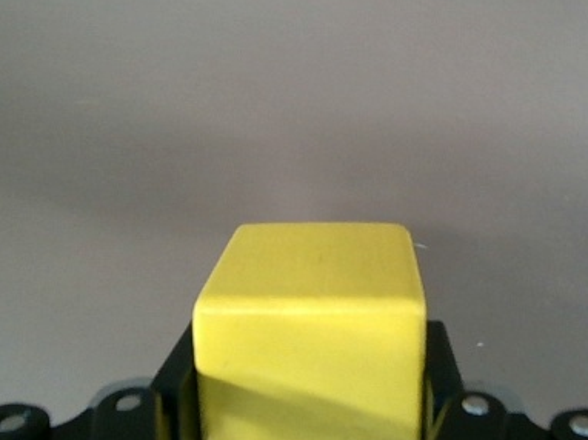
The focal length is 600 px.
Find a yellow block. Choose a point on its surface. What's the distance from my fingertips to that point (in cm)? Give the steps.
Where the fingertips would meet: at (321, 353), depth ≈ 16.4 cm
Yellow block: at (311, 310), depth ≈ 12.6 cm
Forward = object depth - fingertip depth = 12.6 - 16.4 = -3.8 cm
Right of the fingertips ≈ 0.0 cm
Down from the fingertips ≈ -2.3 cm
Distance = √(forward² + right² + down²) = √((-3.8)² + 0.0² + (-2.3)²) = 4.4 cm
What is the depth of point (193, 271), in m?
0.290
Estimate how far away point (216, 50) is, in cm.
26.6
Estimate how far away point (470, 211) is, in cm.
27.9
